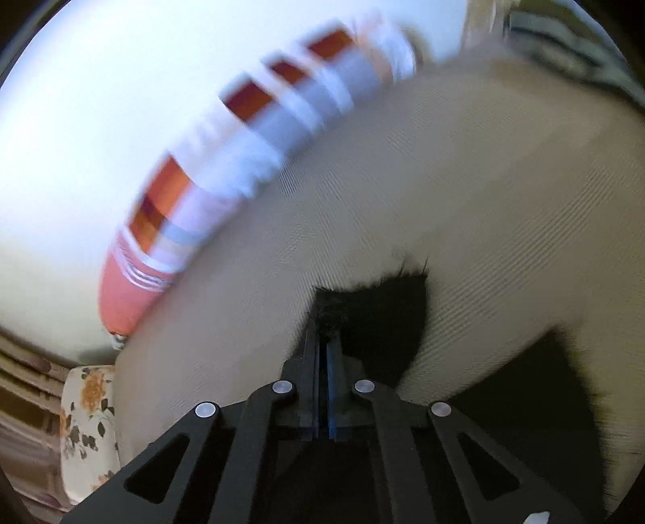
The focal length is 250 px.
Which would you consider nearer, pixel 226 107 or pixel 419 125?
pixel 419 125

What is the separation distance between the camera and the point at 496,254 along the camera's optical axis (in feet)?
0.43

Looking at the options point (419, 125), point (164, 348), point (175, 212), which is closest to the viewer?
point (419, 125)

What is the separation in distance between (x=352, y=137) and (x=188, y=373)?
0.38 m

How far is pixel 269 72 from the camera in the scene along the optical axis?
0.794ft

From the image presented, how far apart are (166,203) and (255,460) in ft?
1.21

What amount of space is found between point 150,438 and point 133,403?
0.541ft

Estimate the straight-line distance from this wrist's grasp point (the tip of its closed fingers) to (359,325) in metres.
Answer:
0.05

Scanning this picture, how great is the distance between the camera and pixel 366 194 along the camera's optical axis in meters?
0.22

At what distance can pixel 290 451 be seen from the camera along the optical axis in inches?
6.12

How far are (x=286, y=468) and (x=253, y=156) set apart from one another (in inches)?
13.99

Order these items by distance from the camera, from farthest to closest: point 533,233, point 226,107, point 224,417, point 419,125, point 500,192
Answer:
point 226,107 → point 419,125 → point 500,192 → point 533,233 → point 224,417

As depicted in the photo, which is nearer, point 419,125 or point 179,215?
point 419,125

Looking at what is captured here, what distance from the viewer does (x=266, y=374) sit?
0.671 ft

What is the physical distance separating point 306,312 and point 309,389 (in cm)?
12.6

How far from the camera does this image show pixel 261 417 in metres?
0.06

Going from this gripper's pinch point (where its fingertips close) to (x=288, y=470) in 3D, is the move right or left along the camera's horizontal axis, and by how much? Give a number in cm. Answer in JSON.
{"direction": "left", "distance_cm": 2.7}

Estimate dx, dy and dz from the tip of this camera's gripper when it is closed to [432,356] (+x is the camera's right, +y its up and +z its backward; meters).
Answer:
(0.066, -0.014, -0.005)

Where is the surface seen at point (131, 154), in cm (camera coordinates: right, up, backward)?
(-34.3, 21.5, -31.0)

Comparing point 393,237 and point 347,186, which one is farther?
point 347,186

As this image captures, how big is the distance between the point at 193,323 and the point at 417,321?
0.30 metres

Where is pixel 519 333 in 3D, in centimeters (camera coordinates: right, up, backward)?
(11.3, -3.4, -10.6)

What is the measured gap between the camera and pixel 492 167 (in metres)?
0.15

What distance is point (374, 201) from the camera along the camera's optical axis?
0.688ft

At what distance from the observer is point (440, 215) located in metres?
0.17

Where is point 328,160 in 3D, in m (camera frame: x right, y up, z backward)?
(0.008, 0.135, -0.275)

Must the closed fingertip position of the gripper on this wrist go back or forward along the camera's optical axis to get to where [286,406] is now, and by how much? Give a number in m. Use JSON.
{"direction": "back", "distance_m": 0.056}
